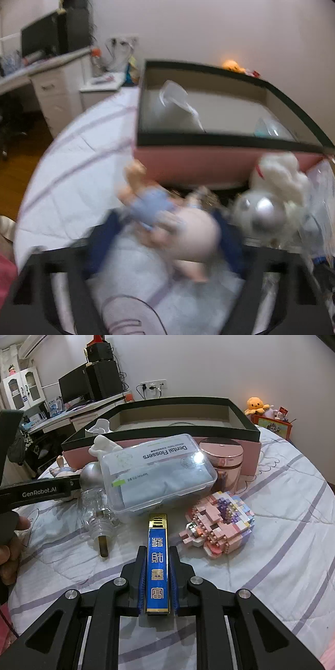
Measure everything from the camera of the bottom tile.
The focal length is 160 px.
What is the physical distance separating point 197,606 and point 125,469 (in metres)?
0.11

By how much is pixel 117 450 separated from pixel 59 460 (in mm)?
124

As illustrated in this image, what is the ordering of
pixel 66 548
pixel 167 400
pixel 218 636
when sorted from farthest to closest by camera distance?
1. pixel 167 400
2. pixel 66 548
3. pixel 218 636

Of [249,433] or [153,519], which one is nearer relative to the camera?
[153,519]

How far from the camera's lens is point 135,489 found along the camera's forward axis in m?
0.12

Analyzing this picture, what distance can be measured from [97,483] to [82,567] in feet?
0.28

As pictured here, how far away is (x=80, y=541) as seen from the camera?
0.446 ft

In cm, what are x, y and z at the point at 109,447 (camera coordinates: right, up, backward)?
(-6.0, 5.9, -15.3)

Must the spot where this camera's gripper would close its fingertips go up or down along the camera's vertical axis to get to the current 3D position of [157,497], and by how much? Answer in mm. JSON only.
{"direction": "up", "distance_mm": 48}

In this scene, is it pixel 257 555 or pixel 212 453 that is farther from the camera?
pixel 212 453

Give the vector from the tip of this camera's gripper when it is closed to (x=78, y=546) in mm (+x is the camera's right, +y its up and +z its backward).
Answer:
(-77, 2, -5)

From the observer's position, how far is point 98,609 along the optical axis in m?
0.05

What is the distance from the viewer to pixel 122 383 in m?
1.16

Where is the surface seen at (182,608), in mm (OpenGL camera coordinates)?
(8, -47, -59)

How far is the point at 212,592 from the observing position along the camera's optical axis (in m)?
0.06

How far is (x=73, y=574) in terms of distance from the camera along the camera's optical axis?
111 mm

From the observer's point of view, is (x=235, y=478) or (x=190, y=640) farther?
(x=235, y=478)

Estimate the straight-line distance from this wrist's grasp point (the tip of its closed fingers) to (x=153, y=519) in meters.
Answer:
0.03

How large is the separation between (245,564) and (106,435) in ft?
0.68

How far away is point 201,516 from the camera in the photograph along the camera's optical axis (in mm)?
122

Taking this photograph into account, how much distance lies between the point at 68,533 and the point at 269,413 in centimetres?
132.5

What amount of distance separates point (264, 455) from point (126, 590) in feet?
0.84

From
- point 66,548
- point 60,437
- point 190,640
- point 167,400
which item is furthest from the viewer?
point 60,437

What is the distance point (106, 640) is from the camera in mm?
35

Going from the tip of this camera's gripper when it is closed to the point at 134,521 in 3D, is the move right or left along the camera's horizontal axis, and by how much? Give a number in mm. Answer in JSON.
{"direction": "left", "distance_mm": 24}

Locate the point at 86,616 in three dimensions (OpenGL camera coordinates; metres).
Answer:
(-0.039, -0.055, -0.055)

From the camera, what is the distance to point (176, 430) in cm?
16.4
